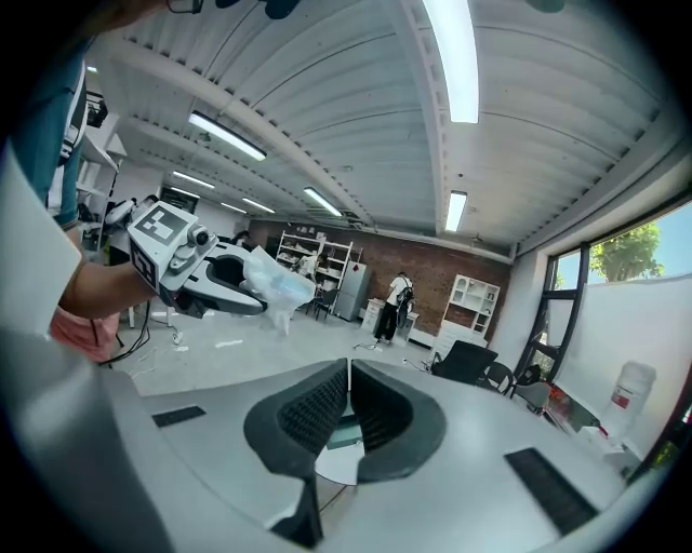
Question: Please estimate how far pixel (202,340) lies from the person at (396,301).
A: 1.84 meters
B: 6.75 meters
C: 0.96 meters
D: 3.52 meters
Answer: D

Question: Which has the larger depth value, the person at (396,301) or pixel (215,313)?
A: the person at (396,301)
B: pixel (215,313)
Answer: A

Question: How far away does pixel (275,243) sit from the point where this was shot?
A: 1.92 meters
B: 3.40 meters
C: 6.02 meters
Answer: C

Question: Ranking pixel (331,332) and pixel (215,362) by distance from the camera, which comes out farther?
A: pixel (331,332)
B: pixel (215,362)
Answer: A

